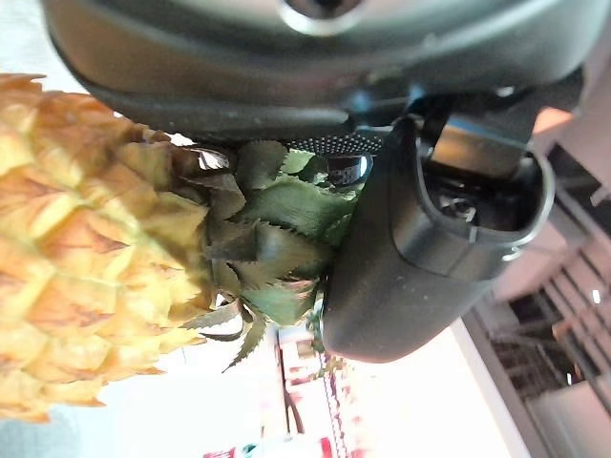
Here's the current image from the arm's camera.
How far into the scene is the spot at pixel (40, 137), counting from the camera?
8.0 cm
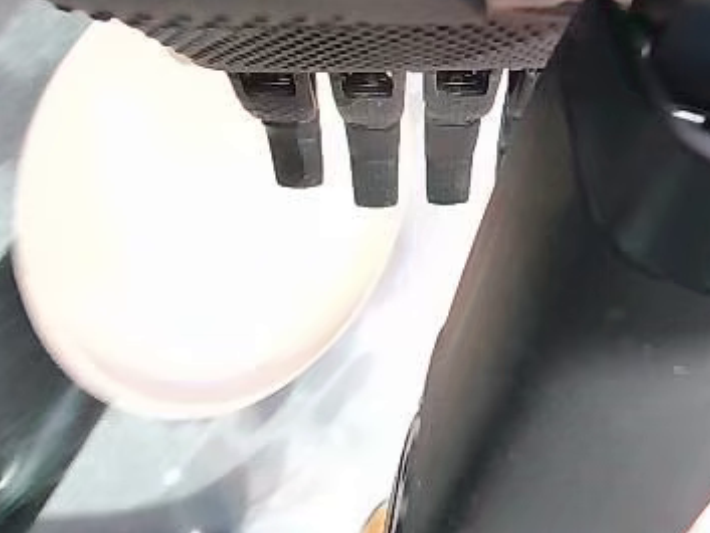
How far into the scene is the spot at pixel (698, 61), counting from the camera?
5.5 cm
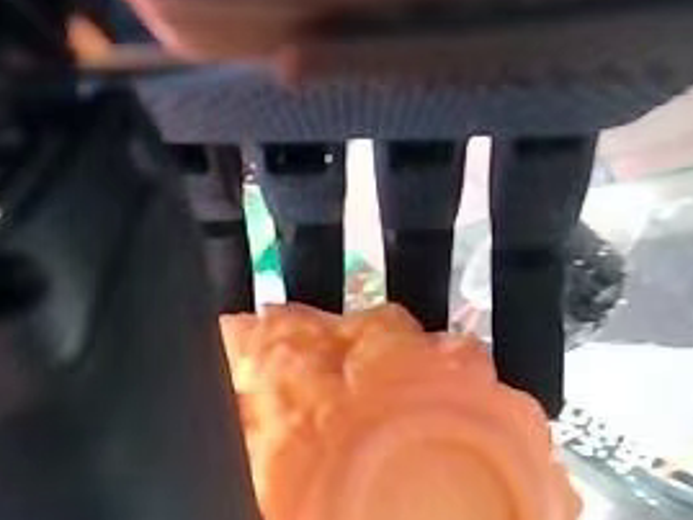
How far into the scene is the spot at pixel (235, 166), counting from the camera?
13.1 cm
